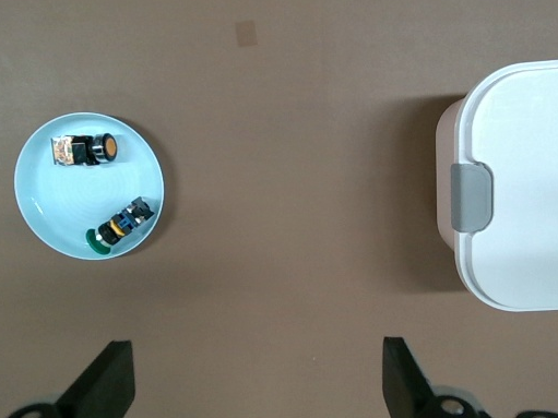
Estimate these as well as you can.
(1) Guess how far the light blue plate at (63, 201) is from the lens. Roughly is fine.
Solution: around 54 cm
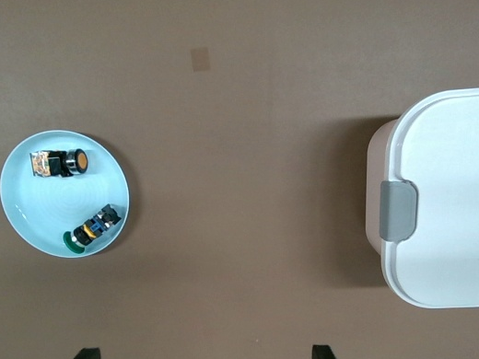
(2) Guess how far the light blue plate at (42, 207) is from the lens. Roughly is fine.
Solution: around 53 cm
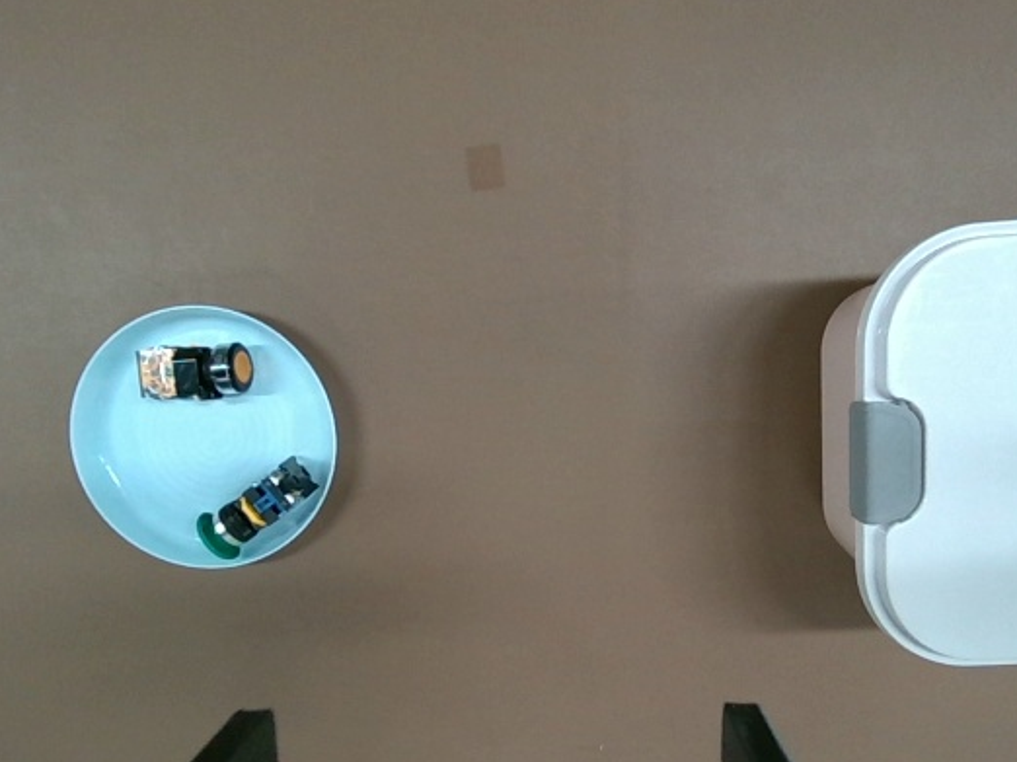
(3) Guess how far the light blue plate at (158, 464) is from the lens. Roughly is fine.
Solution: around 54 cm
